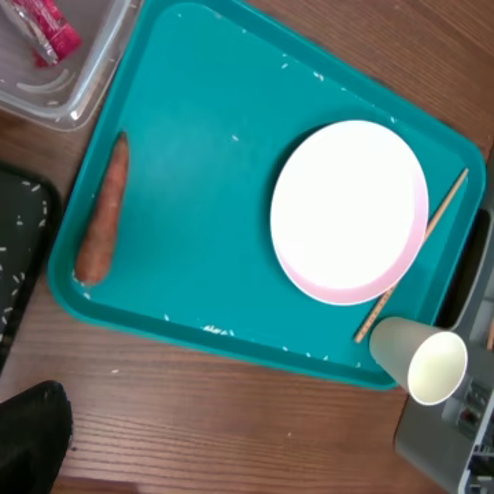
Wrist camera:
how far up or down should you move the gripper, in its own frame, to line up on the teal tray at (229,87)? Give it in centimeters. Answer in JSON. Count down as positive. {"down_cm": -2.7}
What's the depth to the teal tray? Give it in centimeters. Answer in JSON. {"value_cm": 39.9}
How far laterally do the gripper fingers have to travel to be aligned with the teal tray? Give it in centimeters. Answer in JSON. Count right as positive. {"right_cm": -4.9}
